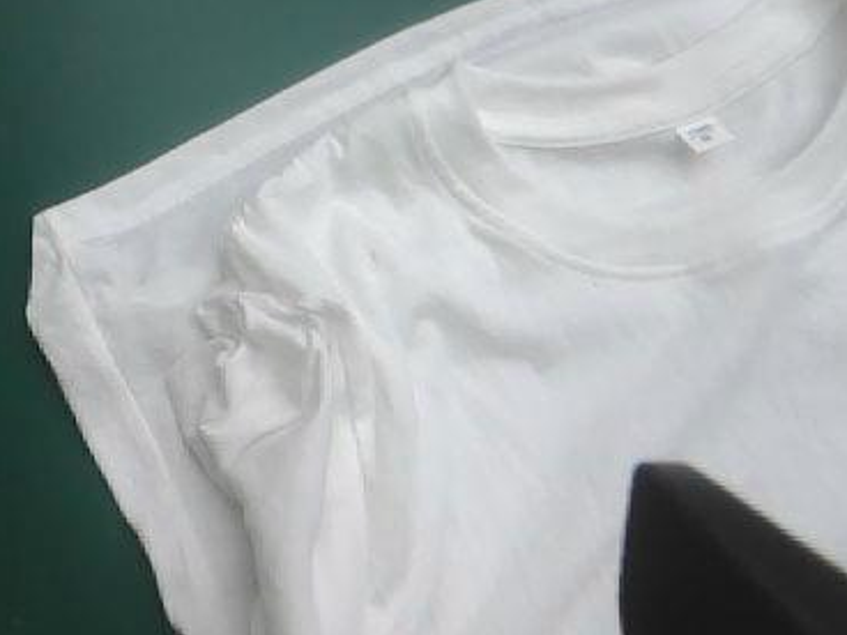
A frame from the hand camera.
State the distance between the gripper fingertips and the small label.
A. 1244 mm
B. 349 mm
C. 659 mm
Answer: B
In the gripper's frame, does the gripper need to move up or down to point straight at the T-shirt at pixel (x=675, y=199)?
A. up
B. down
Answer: B
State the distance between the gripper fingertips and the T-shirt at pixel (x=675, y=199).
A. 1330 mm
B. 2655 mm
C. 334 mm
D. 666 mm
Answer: C
